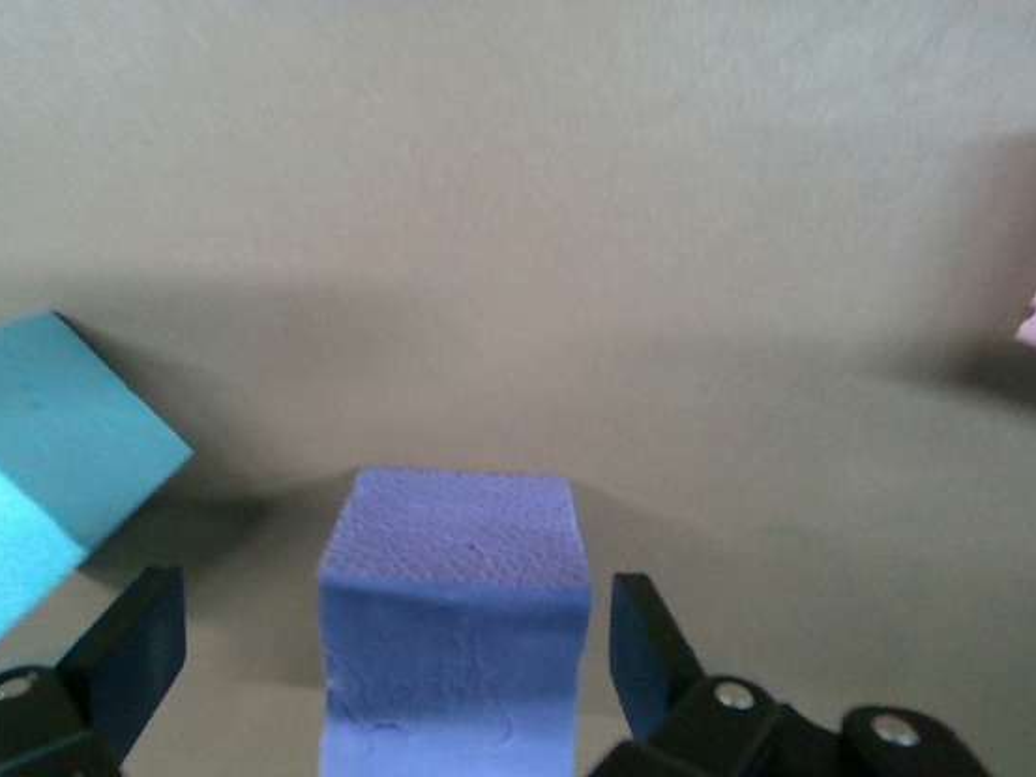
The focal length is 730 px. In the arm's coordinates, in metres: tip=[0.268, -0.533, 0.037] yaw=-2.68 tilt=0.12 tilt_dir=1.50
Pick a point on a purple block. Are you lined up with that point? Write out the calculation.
Purple block: at (452, 575)
Going straight down, the gripper lands at: (398, 609)
Offset right in the picture ≈ 0.013 m
Offset up in the picture ≈ 0.013 m
Picture right, in the arm's axes = (cos(yaw), sin(yaw)) = (cos(-2.68), sin(-2.68)) = (-0.895, -0.445)
Picture up, in the arm's axes = (-sin(yaw), cos(yaw)) = (0.445, -0.895)
Move = offset right · picture right + offset up · picture up = 0.013 · (-0.895, -0.445) + 0.013 · (0.445, -0.895) = (-0.006, -0.017) m
Target = tip + move = (0.268, -0.533) + (-0.006, -0.017) = (0.262, -0.550) m
Length of the move = √((-0.006)² + (-0.017)²) = 0.018 m
Lined up (within 0.02 m)? 0.018 < 0.02, so yes
